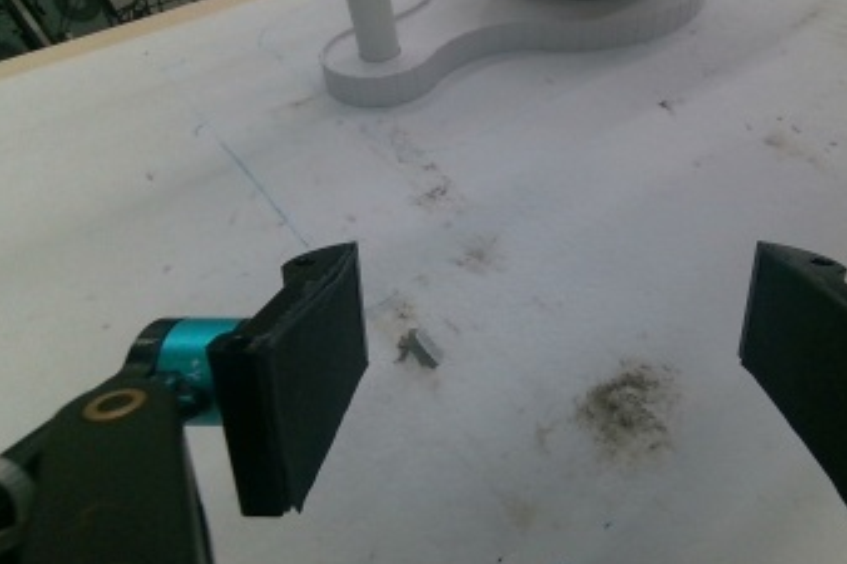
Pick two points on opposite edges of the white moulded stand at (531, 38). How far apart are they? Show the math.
Real size ≈ 16.7 cm
Opposite edges: (334, 38), (650, 38)
Size in pixels = 650 - 334 = 316 px
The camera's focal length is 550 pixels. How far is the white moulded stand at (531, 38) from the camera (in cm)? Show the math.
Distance = focal length · real size / size in pixels = 550 · 16.7 / 316 = 29.1 cm
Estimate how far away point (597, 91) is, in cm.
26.6
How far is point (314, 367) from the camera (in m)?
0.077
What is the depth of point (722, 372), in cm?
16.5
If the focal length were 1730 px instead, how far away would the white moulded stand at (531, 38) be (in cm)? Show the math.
Distance = focal length · real size / size in pixels = 1730 · 16.7 / 316 = 91.4 cm
